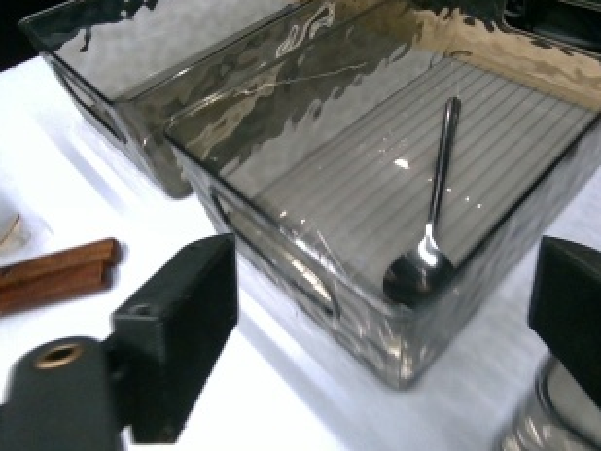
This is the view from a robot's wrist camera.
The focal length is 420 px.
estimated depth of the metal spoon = 0.252 m
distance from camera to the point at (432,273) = 0.207 m
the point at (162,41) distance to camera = 0.376 m
